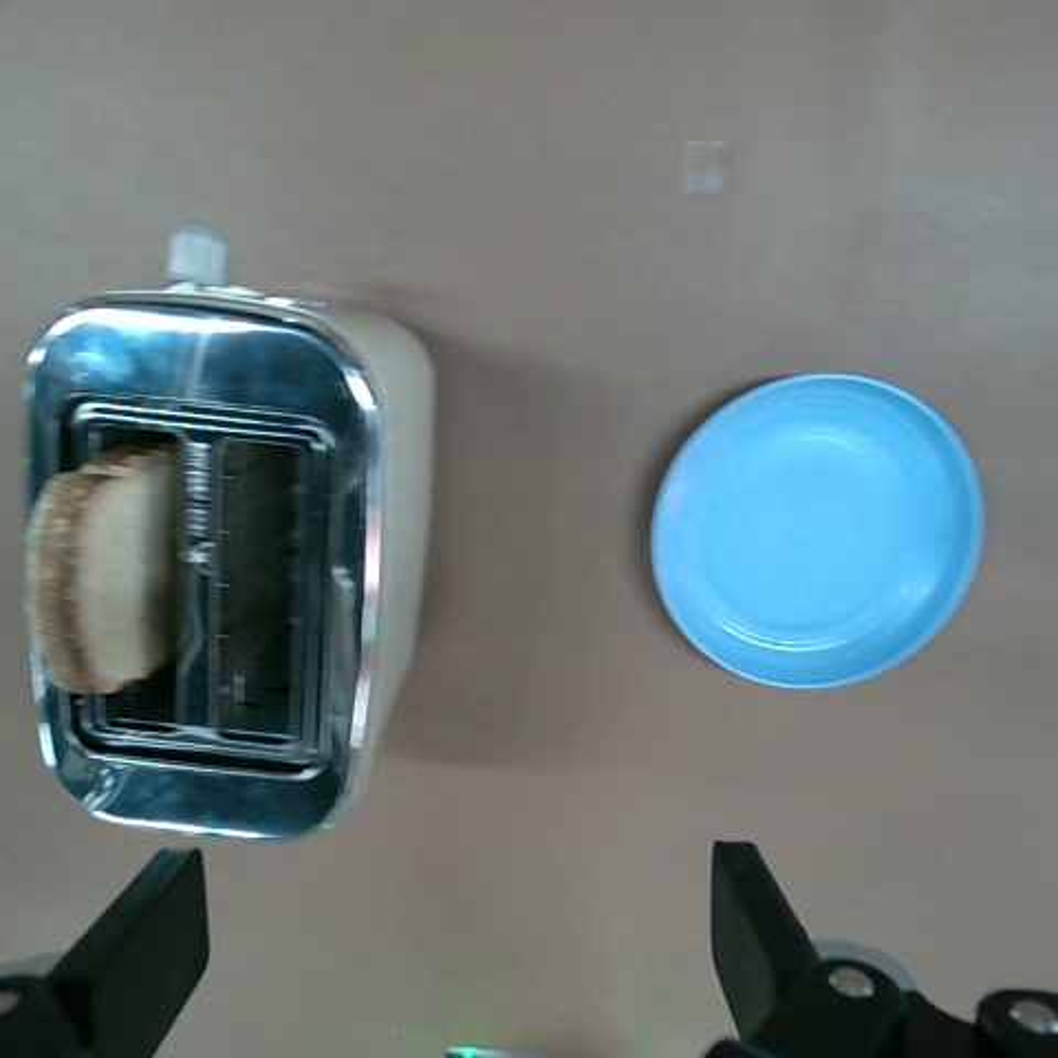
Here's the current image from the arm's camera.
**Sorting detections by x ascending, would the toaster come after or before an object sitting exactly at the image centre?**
before

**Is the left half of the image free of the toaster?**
no

